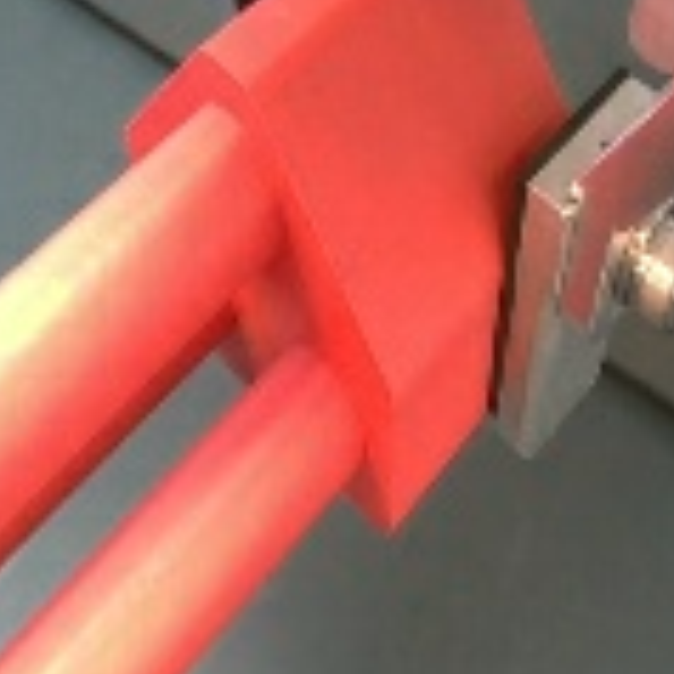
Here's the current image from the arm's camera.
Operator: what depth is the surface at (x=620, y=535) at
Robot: approx. 31.5 centimetres
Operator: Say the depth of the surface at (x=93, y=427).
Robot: approx. 10.3 centimetres
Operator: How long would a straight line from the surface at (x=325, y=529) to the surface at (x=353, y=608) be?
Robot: approx. 2.4 centimetres
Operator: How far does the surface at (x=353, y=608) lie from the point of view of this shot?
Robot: approx. 29.5 centimetres
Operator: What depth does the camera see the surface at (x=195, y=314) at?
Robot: approx. 10.8 centimetres
